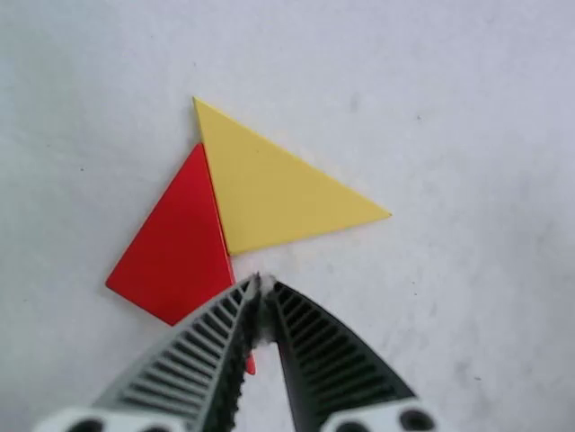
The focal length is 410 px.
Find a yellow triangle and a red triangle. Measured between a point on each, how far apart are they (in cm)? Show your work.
Yellow triangle: pixel (269, 185), depth: about 15.6 cm
Red triangle: pixel (176, 256), depth: about 15.9 cm
Gap across the image: about 4.5 cm
Depth gap = 15.9 - 15.6 = 0.3 cm
Distance = sqrt(gap across the image^2 + depth gap^2) = sqrt(4.5^2 + 0.3^2) = 4.5 cm
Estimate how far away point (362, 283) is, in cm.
15.8
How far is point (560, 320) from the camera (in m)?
0.16
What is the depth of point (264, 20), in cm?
16.4
